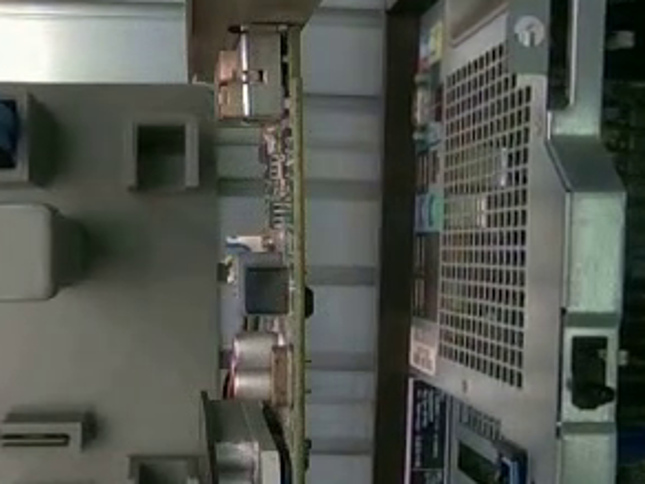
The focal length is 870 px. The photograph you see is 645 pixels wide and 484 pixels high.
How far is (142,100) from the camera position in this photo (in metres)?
0.388

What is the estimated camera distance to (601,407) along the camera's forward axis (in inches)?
9.78

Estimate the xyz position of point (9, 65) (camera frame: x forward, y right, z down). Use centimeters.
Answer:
(38.4, -14.2, -8.1)

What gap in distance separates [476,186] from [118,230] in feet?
0.529

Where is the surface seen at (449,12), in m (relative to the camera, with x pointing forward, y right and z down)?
(0.358, 0.049, -0.091)

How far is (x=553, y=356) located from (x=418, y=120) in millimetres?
158

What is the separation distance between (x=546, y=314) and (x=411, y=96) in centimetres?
16.3

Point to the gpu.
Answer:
(272,242)

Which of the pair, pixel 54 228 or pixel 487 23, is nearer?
pixel 54 228

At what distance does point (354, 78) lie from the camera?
40.8 cm

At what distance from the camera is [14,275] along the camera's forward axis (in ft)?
0.803

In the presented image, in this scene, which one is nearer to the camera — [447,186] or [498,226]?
[498,226]

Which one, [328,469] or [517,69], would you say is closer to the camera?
[517,69]

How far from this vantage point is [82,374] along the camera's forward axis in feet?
1.259

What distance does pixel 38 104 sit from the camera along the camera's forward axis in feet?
1.186

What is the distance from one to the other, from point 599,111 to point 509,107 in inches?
1.31

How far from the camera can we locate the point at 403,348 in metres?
0.395

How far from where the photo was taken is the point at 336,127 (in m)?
0.408
